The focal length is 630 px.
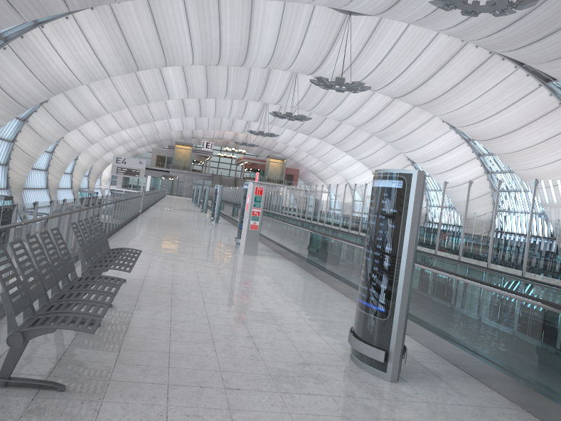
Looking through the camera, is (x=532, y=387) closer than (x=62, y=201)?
Yes

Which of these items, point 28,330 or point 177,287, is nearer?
point 28,330

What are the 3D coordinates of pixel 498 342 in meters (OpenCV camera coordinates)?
(2.07, 1.25, 5.91)

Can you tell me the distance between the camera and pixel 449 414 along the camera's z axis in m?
4.81

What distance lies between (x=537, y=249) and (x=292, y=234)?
921 centimetres

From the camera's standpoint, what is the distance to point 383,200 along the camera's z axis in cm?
585

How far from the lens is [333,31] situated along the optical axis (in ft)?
139

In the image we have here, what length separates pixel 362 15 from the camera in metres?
40.6

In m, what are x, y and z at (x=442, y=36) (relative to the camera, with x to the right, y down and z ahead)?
(10.95, -11.75, 41.80)

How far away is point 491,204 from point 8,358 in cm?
726

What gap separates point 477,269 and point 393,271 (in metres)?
3.93

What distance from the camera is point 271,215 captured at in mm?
29090

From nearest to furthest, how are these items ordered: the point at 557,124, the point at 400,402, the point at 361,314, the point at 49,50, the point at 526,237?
the point at 400,402, the point at 361,314, the point at 526,237, the point at 49,50, the point at 557,124

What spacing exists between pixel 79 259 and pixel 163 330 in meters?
5.06

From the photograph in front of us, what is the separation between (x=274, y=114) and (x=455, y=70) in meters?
18.7

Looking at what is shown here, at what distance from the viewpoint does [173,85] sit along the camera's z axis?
6173cm

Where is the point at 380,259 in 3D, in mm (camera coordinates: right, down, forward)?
(923, 448, 5773)

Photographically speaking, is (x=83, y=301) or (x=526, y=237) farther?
(x=526, y=237)

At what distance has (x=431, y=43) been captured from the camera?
42.5 m

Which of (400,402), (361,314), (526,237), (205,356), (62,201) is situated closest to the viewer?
(400,402)

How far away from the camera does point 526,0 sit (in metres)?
20.9

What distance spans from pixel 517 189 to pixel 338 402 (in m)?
5.21

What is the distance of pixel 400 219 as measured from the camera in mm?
5592
